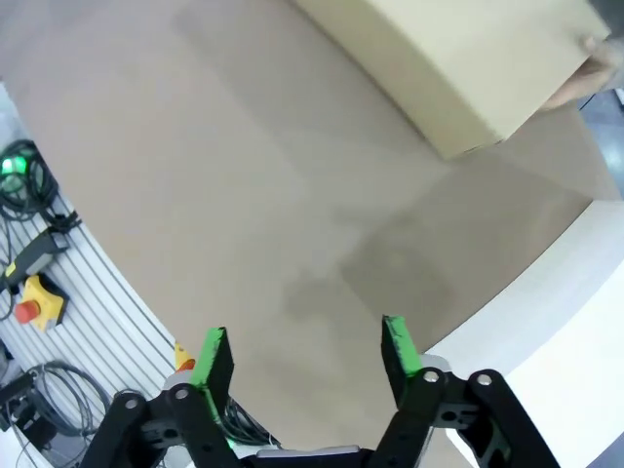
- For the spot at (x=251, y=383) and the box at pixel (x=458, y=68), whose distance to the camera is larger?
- the spot at (x=251, y=383)
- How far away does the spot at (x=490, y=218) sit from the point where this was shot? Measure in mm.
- approximately 372 mm
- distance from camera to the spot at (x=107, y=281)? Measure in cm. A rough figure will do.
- approximately 54 cm
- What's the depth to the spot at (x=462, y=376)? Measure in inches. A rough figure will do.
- approximately 12 in
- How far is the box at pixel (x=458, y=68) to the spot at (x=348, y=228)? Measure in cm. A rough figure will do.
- approximately 20 cm
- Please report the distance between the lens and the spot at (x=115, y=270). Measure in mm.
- approximately 533 mm
